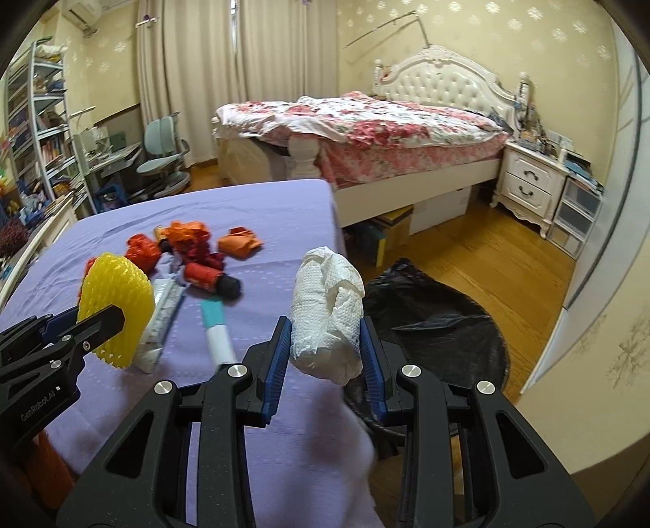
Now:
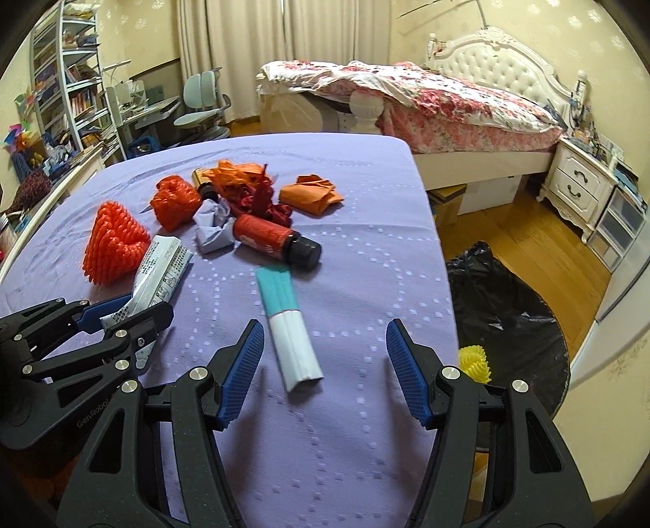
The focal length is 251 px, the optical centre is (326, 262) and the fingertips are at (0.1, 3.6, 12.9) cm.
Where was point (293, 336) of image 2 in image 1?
[219, 342]
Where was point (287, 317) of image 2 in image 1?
[216, 329]
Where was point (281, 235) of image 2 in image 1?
[213, 276]
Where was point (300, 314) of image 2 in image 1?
[225, 327]
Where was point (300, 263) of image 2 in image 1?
[227, 294]
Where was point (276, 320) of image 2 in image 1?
[210, 332]
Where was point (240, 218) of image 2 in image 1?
[188, 266]
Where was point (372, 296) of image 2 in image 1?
[275, 312]
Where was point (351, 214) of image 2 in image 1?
[268, 254]
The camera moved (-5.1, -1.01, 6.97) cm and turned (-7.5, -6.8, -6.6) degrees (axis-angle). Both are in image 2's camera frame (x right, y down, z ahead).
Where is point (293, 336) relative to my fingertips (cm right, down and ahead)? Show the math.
Match in image 1: (219, 342)
Lens distortion: too large to triangulate
Estimated depth ≈ 12.6 cm
Right of the camera ≈ -1.7 cm
Down from the camera ≈ 3.9 cm
Offset = (right, down, depth) − fingertips = (-1.7, 3.9, 12.6) − (0.1, 3.6, 12.9) = (-1.8, 0.3, -0.3) cm
Between the fingers? yes
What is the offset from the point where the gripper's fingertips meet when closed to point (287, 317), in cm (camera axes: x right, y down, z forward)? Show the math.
Match in image 1: (216, 329)
Lens distortion: too large to triangulate
Estimated depth ≈ 13.6 cm
Right of the camera = (x − centre x) × depth / focal length = (287 − 326) × 13.6 / 251 = -2.1 cm
Down from the camera = (y − centre y) × depth / focal length = (317 − 262) × 13.6 / 251 = 3.0 cm
Offset = (right, down, depth) − fingertips = (-2.1, 3.0, 13.6) − (0.1, 3.6, 12.9) = (-2.2, -0.6, 0.7) cm
Between the fingers? maybe
